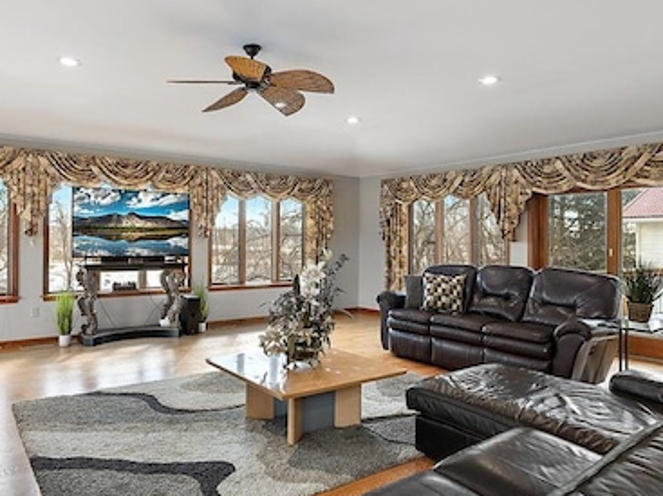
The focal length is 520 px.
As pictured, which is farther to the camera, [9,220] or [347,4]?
[9,220]

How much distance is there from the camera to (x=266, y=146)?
6.46 m

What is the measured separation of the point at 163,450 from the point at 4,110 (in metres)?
3.55

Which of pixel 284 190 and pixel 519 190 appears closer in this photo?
pixel 519 190

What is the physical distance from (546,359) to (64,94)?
14.9 feet

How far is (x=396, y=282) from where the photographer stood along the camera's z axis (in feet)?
26.9

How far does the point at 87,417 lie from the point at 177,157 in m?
4.12

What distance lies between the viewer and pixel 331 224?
8406 mm

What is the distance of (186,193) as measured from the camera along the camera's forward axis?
23.1 feet

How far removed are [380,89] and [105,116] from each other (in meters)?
2.65

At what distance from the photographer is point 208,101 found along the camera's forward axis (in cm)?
442

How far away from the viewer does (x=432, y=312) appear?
17.8ft

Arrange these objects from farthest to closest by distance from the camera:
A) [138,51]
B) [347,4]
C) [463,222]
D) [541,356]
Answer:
1. [463,222]
2. [541,356]
3. [138,51]
4. [347,4]

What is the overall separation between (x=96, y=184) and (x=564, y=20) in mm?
5374

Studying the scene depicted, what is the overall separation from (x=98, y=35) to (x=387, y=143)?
3863 mm

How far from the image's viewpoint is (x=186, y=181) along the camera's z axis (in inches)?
273

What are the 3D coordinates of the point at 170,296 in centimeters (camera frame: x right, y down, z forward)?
(-209, 63, 656)

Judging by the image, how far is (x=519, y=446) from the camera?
211cm

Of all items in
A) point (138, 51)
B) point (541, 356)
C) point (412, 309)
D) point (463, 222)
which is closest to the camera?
point (138, 51)

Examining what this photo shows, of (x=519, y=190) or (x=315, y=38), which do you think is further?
(x=519, y=190)

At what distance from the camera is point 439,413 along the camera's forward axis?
291cm

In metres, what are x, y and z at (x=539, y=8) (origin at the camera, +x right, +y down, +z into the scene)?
(1.08, -1.26, 2.74)

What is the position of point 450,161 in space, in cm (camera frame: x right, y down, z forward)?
(164, -121, 724)
